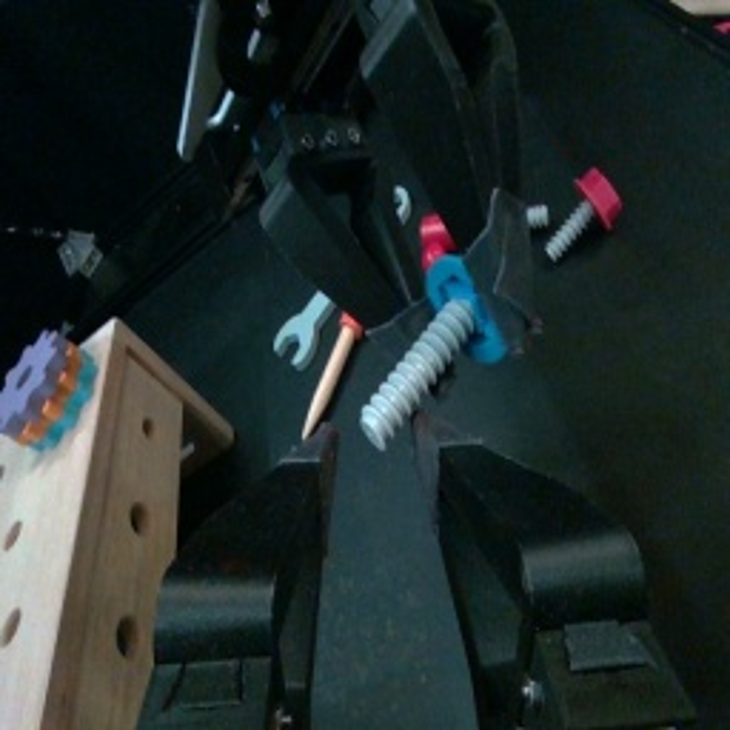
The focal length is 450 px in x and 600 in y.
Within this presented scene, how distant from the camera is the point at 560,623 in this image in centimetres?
7.1

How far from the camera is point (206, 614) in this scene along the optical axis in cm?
6.9

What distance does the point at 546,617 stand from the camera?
7.1 centimetres

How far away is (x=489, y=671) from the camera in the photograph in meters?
0.099

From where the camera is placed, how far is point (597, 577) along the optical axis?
71 millimetres

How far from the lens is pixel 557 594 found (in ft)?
0.232

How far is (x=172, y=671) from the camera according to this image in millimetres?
68

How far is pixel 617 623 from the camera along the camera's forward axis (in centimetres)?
7.1
